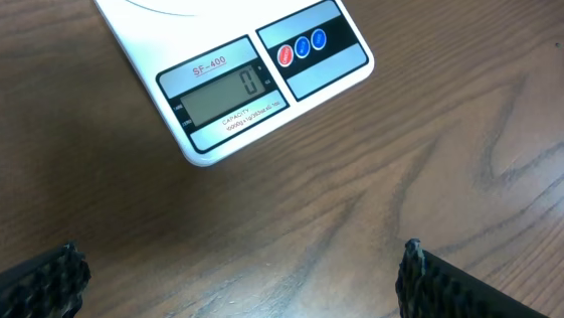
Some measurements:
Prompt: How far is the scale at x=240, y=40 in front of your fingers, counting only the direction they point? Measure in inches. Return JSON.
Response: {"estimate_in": 5.9}

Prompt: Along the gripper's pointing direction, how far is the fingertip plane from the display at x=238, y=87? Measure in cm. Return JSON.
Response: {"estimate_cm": 13.1}

